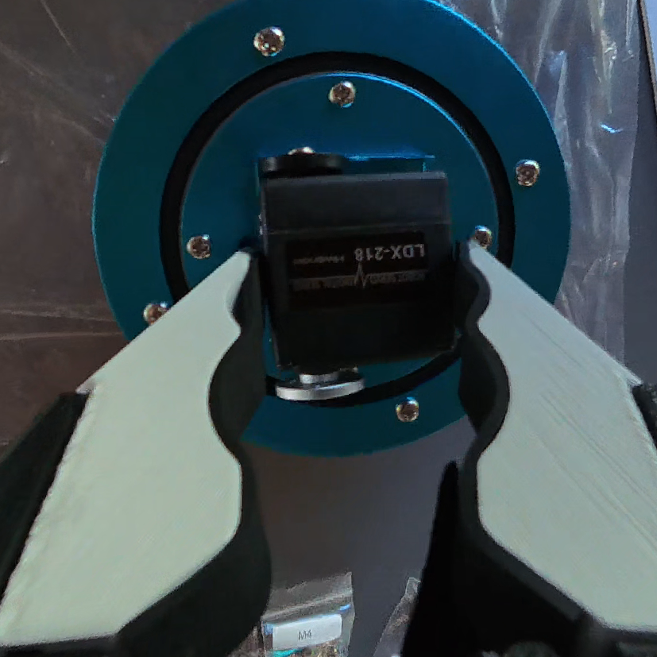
what is distance of pixel [324, 477] to the camera
26.4 cm
what is distance of pixel [254, 195] to the camera
15.8 cm
what is distance of pixel [446, 377] to the camera
17.5 cm
what is distance of pixel [240, 579] to the camera
7.3 cm
what is distance of pixel [410, 89] to the camera
15.4 cm
what is distance of pixel [604, 381] to the camera
9.1 cm
